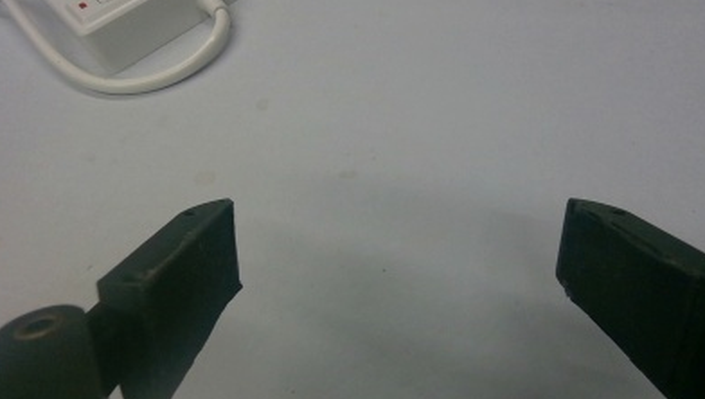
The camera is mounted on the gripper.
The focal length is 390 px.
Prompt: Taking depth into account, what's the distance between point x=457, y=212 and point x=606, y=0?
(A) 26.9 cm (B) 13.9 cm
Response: B

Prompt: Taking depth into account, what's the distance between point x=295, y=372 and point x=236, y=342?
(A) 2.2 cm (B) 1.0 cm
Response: A

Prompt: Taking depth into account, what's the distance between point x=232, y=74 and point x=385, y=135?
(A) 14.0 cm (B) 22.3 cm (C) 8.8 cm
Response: C

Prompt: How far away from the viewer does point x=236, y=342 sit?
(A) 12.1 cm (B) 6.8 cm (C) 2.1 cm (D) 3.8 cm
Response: A

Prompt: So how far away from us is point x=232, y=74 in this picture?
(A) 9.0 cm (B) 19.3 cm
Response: B

